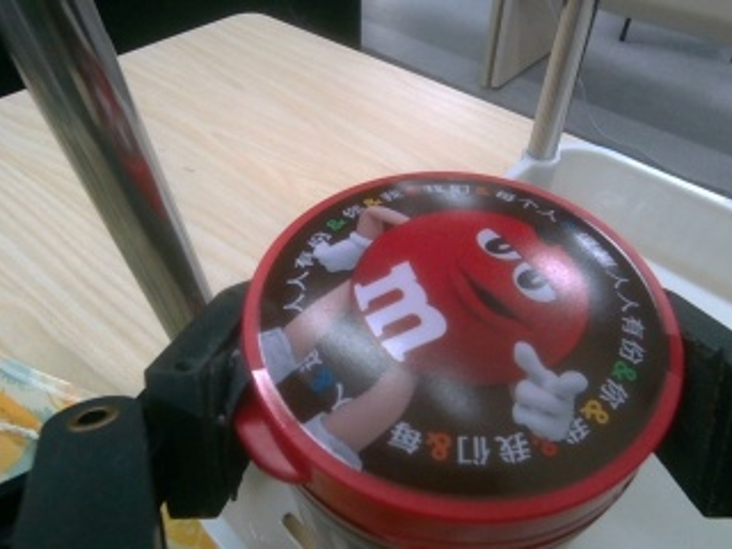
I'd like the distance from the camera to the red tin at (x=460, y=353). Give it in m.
approximately 0.069 m

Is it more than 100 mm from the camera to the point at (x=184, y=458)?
nope

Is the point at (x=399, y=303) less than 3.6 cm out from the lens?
nope

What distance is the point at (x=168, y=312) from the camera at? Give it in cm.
approximately 9.9 cm

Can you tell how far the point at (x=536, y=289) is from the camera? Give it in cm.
approximately 7.6 cm

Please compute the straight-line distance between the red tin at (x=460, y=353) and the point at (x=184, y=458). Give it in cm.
approximately 4.0 cm

